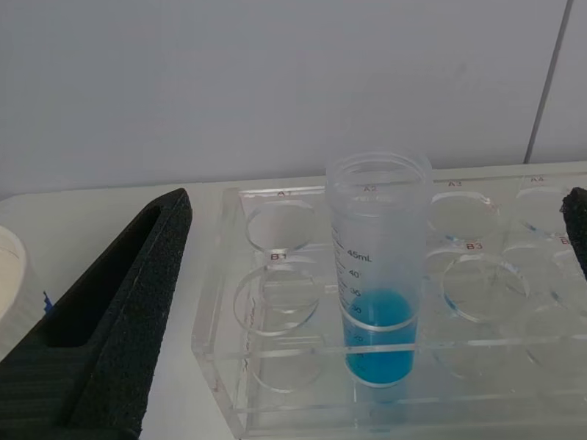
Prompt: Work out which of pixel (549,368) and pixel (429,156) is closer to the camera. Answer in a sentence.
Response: The nearer one is pixel (549,368).

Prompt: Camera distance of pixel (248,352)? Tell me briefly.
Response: 22.3 centimeters or so.

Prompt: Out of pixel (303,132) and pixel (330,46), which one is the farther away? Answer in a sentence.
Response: I think pixel (303,132).

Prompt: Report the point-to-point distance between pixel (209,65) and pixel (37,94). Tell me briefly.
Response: About 10.8 centimeters, straight-line.

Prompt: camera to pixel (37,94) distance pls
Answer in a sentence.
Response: That's 30.1 centimeters.

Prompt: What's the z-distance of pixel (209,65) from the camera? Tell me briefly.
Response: About 28.3 centimeters.

